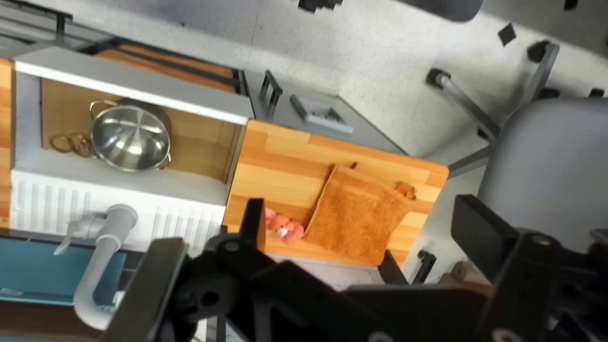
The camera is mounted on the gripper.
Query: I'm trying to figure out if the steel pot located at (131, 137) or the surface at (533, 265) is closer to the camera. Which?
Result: the surface at (533, 265)
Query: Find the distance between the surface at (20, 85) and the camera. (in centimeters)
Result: approximately 49.7 centimeters
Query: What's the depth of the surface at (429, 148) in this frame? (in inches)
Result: approximately 52.9 inches
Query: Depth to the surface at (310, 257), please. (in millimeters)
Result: approximately 672 millimeters
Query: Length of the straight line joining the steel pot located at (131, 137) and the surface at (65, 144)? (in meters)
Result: approximately 0.121 meters
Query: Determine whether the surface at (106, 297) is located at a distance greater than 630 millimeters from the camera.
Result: no
